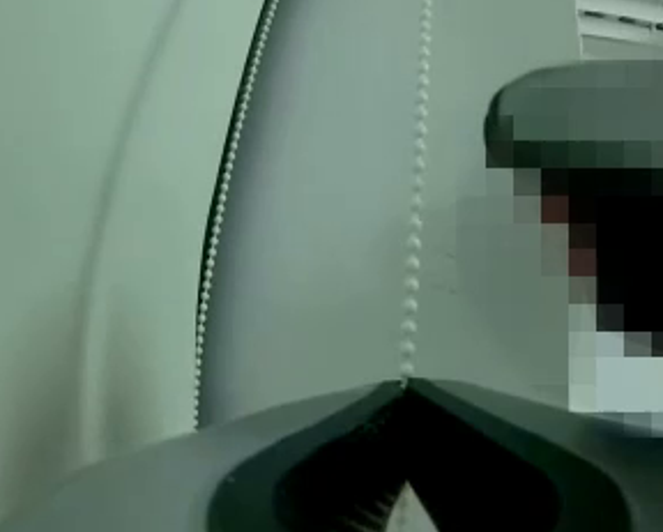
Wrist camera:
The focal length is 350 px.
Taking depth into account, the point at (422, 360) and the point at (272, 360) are 91 millimetres apart.
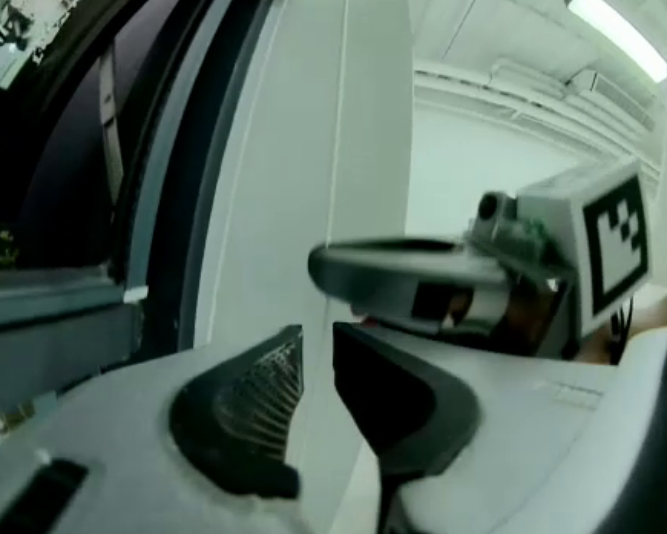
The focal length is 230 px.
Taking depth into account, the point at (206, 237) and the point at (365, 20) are 379 millimetres apart.
